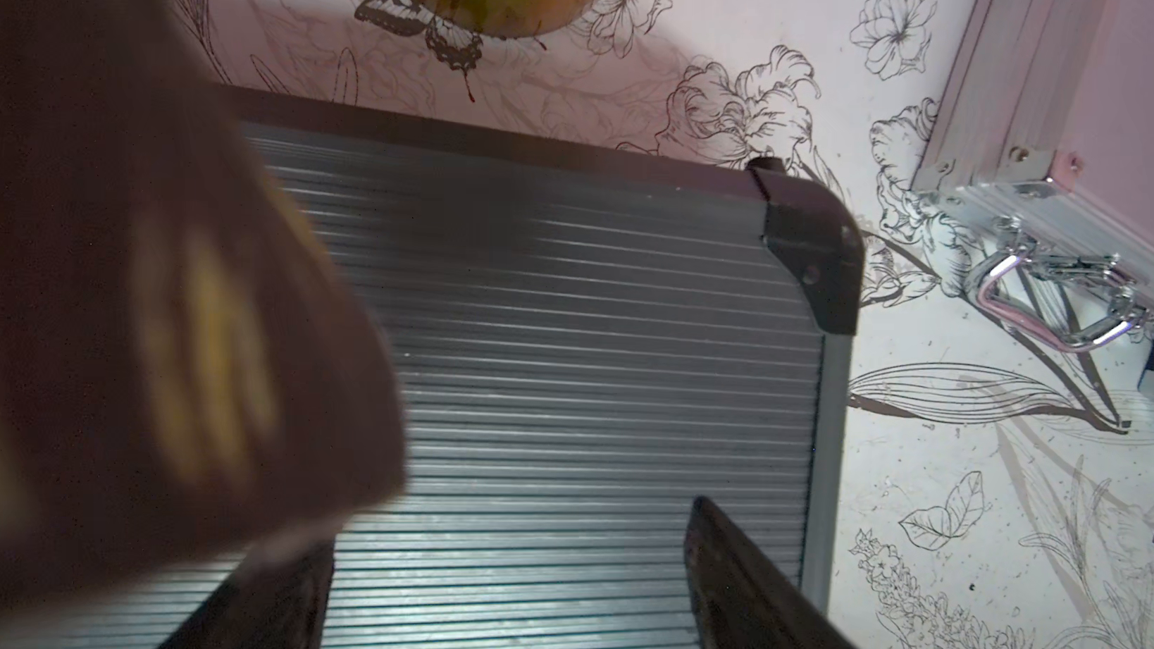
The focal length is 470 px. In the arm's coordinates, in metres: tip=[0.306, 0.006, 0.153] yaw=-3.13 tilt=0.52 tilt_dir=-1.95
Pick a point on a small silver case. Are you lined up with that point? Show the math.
Small silver case: at (1066, 60)
Spot straight below the gripper: (479, 432)
Gap right in the picture ≈ 0.305 m
Gap up in the picture ≈ 0.142 m
Picture right, in the arm's axes = (cos(yaw), sin(yaw)) = (cos(-3.13), sin(-3.13)) = (-1.000, -0.012)
Picture up, in the arm's axes = (-sin(yaw), cos(yaw)) = (0.012, -1.000)
Move = gap right × picture right + gap up × picture up = 0.305 × (-1.000, -0.012) + 0.142 × (0.012, -1.000) = (-0.303, -0.146) m
Goal = tip + move = (0.306, 0.006) + (-0.303, -0.146) = (0.003, -0.140) m
Distance to move = √((-0.303)² + (-0.146)²) = 0.336 m
Lined up (within 0.02 m)? 0.336 ≥ 0.02, so no
